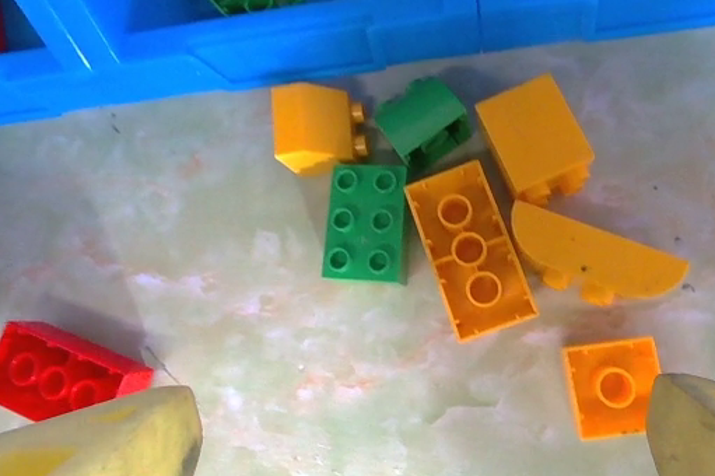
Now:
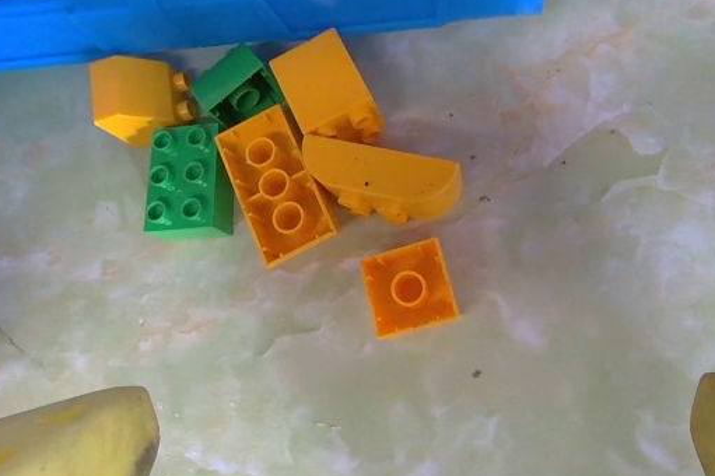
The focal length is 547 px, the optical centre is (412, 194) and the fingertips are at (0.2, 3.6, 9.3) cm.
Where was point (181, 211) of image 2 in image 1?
[368, 263]
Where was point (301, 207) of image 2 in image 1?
[498, 280]
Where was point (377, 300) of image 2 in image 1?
[580, 395]
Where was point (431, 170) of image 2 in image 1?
[660, 266]
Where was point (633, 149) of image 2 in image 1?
out of view
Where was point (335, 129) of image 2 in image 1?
[545, 195]
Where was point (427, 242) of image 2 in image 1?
[642, 341]
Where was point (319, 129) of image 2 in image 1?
[527, 193]
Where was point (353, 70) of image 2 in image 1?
[575, 128]
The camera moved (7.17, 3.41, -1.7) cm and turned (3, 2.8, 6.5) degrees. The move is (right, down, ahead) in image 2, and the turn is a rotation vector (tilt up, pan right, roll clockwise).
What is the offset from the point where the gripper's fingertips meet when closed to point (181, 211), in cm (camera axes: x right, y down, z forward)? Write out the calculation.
In image 1: (368, 263)
Lens distortion: small
With the camera's turn undone = (368, 263) rotated by (-3, -2.8, -6.5) degrees = (350, 299)
Shift in x = 350 - 181 = 169 px
Pixels from centre = 350 - 412 = -62 px
Depth = (focal length * move right - pixels from centre * move ahead) / shift = (547 * 7.17 - (-62) * (-1.7)) / 169 = (3921.99 - 105.4) / 169 = 3816.59 / 169 = 22.6 cm
Right of the camera = (x - centre x) * depth / focal length = (181 - 412) * 22.6 / 547 = -9.5 cm
Down from the camera = (y - centre y) * depth / focal length = (211 - 194) * 22.6 / 547 = 0.7 cm
From the fingertips = (right, down, depth) - fingertips = (-9.5, 0.7, 22.6) - (0.2, 3.6, 9.3) = (-9.7, -2.9, 13.3) cm
If I closed now, would that point be between the fingertips? no
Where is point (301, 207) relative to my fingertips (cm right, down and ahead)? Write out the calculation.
In image 1: (498, 280)
Lens distortion: small
With the camera's turn undone = (498, 280) rotated by (-3, -2.8, -6.5) degrees = (482, 300)
Shift in x = 482 - 301 = 181 px
Pixels from centre = 482 - 412 = 70 px
Depth = (focal length * move right - pixels from centre * move ahead) / shift = (547 * 7.17 - 70 * (-1.7)) / 181 = (3921.99 - (-119)) / 181 = 4040.99 / 181 = 22.3 cm
Right of the camera = (x - centre x) * depth / focal length = (301 - 412) * 22.3 / 547 = -4.5 cm
Down from the camera = (y - centre y) * depth / focal length = (207 - 194) * 22.3 / 547 = 0.5 cm
From the fingertips = (right, down, depth) - fingertips = (-4.5, 0.5, 22.3) - (0.2, 3.6, 9.3) = (-4.7, -3.1, 13.0) cm
If I closed now, would that point be between the fingertips? no
